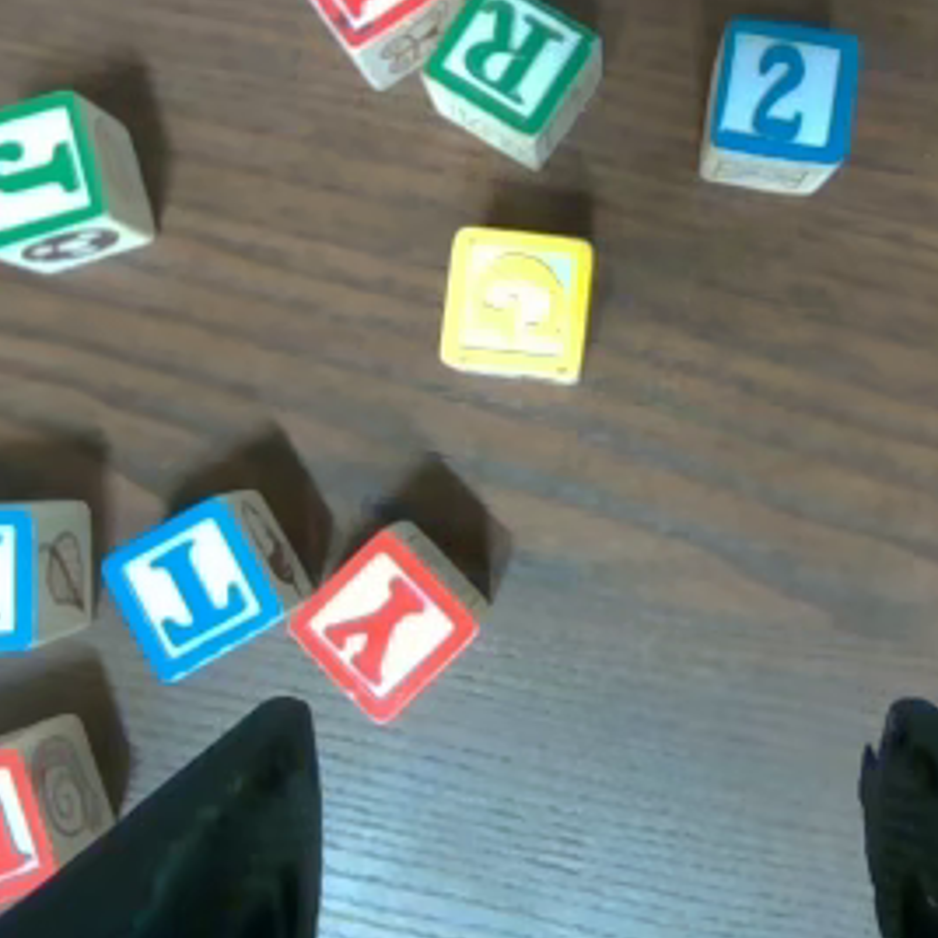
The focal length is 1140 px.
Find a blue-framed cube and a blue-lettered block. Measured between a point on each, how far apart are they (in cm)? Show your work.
Blue-framed cube: at (208, 579), depth ≈ 24.1 cm
Blue-lettered block: at (782, 96), depth ≈ 24.8 cm
Offset across the image ≈ 16.1 cm
Depth offset = 24.8 - 24.1 = 0.7 cm
Straight-line distance = √(offset across the image² + depth offset²) = √(16.1² + 0.7²) = 16.1 cm
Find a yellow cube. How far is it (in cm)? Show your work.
Position in the image: (519, 281)
Opposite edges: (509, 377), (525, 234)
Apparent size = √((525 - 509)² + (377 - 234)²) = 144 px
Real size ≈ 3.1 cm
Depth = focal length × real size / apparent size = 1140 × 3.1 / 144 = 24.5 cm
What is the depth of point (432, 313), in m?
0.275
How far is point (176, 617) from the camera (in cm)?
24.0
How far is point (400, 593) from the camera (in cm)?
24.1
